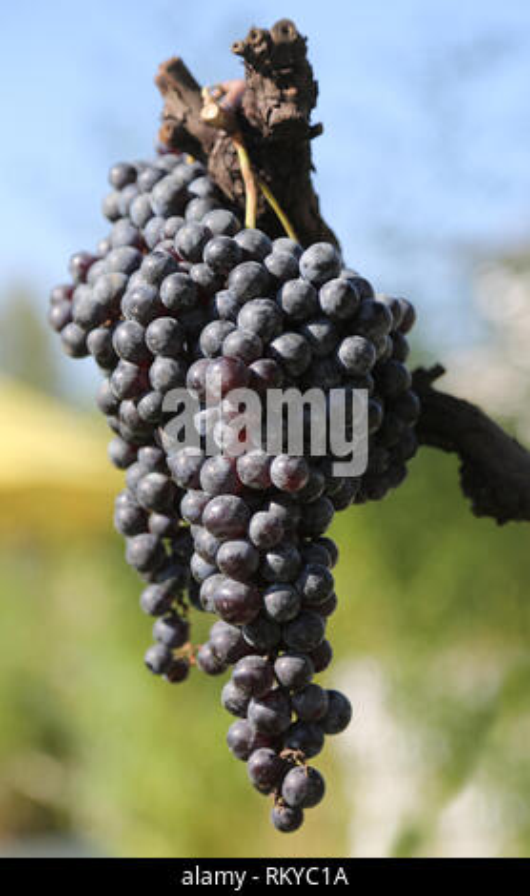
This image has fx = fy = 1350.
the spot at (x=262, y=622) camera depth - 17.9 in
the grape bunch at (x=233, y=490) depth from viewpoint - 18.0 in
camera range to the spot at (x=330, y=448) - 18.3 in
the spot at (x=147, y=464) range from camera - 20.0 in
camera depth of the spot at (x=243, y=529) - 17.8 in
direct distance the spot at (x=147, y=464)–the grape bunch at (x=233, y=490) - 2.4 in
